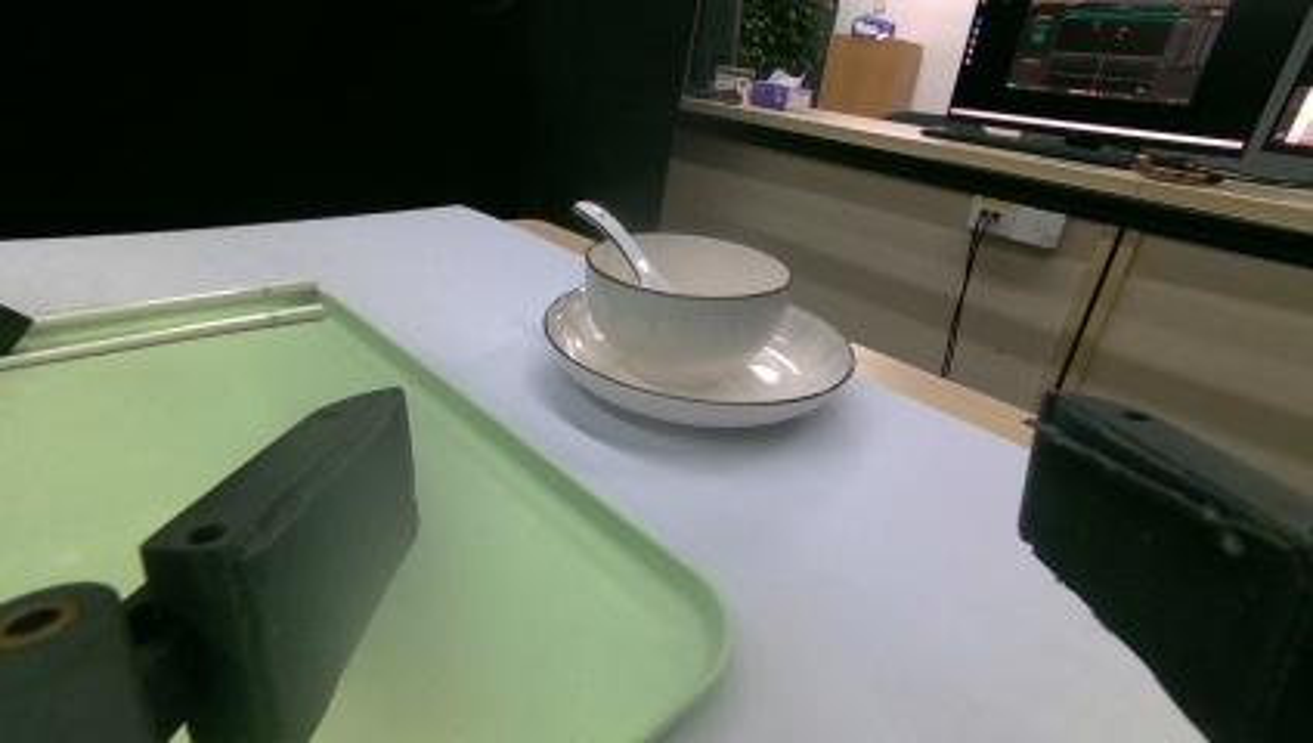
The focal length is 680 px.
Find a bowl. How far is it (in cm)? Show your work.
Position in the image: (692, 332)
Opposite edges: (589, 309), (785, 309)
Apparent size = 785 - 589 = 196 px
Physical size: about 10.1 cm
Depth = focal length * physical size / apparent size = 680 * 10.1 / 196 = 35.0 cm
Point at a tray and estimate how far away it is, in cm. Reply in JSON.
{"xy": [549, 633], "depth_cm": 21.8}
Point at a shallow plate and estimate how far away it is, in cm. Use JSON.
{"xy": [732, 407], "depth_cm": 32.2}
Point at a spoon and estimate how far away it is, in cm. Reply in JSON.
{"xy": [599, 218], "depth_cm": 39.8}
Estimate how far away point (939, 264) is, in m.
1.509
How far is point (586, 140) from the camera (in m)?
1.233
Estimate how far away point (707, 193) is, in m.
1.917
